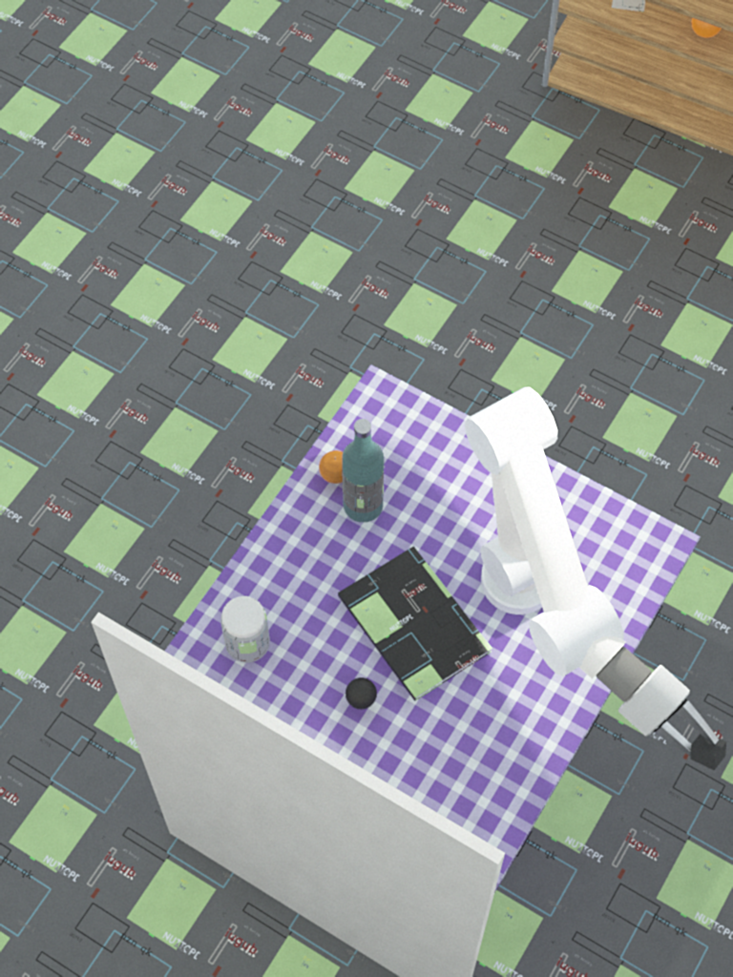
What distance separates the surface at 529,681 from the camera (centimetres)?

Around 303 centimetres

Quick one: depth of the book at 414,623 (centimetres)?

Around 306 centimetres

Kindly provide the distance between the block at 707,752 and the bottle at 363,475. I need it in centimetres.

Around 79 centimetres

